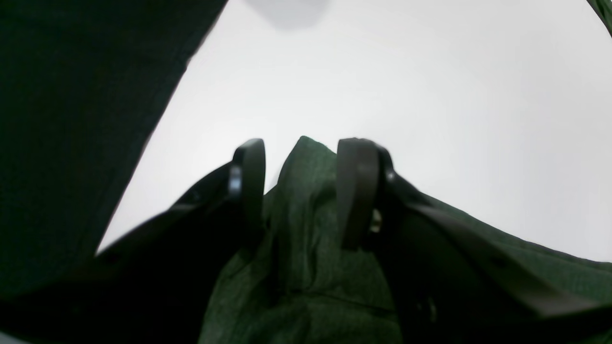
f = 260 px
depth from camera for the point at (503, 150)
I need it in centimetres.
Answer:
In camera coordinates, the point at (503, 150) has a depth of 21.3 cm.
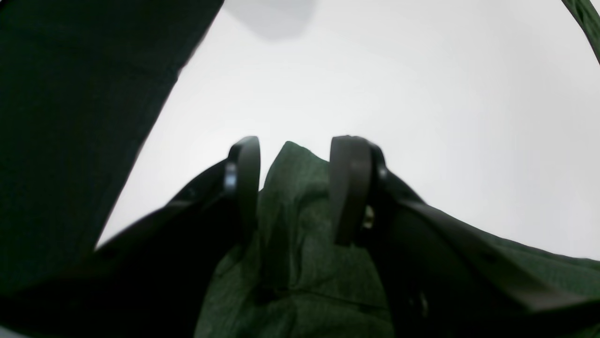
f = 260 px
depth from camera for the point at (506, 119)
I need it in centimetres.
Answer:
In camera coordinates, the point at (506, 119) has a depth of 23.5 cm.
